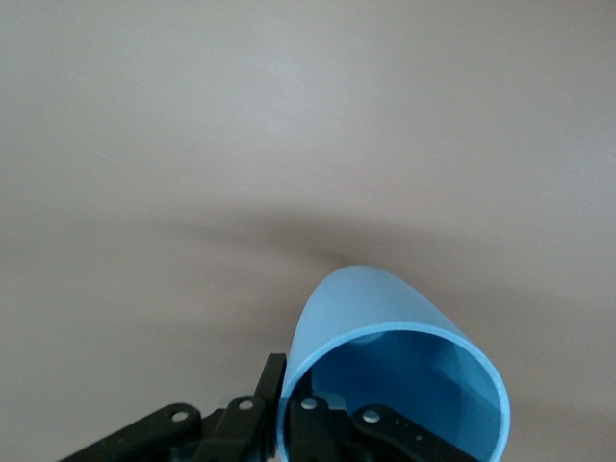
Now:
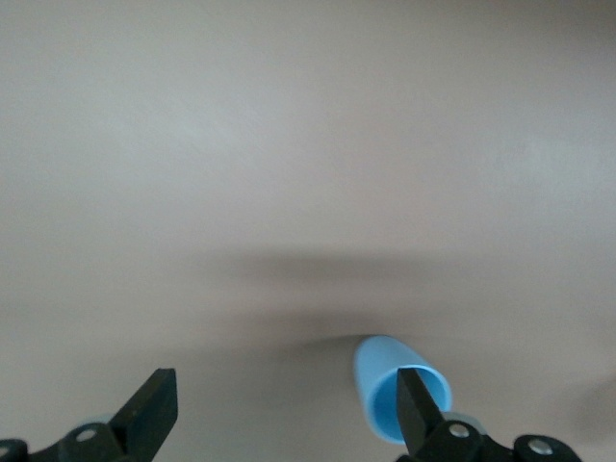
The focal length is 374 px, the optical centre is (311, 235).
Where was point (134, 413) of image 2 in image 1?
on the gripper
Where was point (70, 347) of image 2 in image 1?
[185, 330]
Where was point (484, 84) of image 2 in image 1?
out of view
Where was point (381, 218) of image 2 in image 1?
[583, 237]
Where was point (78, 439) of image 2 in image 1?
on the gripper
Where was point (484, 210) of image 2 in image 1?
out of view
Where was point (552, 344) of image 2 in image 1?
out of view
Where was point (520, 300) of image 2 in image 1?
out of view
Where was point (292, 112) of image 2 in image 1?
[512, 85]
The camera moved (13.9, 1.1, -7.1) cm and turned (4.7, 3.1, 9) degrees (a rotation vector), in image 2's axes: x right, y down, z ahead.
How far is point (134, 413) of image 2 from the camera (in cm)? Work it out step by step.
In image 1: it moves with the camera, so can't triangulate
Estimated depth: about 11.7 cm
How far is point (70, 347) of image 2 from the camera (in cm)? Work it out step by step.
In image 1: (185, 330)
Lens distortion: small
Corrected for the turn = (185, 330) rotated by (-4.7, -3.1, -9) degrees = (178, 387)
Parallax in x = 178 - 70 = 108 px
Pixels from centre = 178 - 311 = -133 px
Depth = (focal length * move right - pixels from centre * move ahead) / parallax = (374 * 13.9 - (-133) * (-7.1)) / 108 = (5198.6 - 944.3) / 108 = 4254.3 / 108 = 39.4 cm
